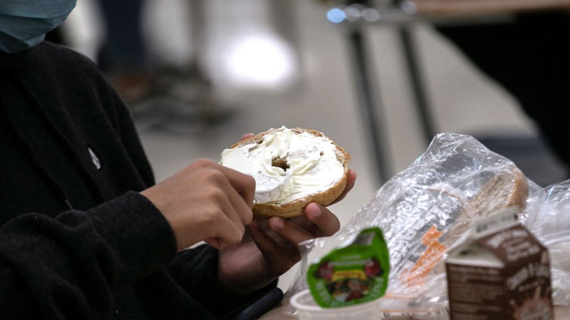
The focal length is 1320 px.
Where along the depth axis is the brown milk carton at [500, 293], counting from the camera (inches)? 33.6 in
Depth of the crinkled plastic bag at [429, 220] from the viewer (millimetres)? 1027 mm
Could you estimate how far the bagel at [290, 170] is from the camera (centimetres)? 111.6 cm
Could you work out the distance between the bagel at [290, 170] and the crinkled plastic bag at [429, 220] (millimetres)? 148 mm
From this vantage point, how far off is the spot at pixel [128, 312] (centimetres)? 112.6 cm
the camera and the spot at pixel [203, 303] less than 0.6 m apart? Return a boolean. False
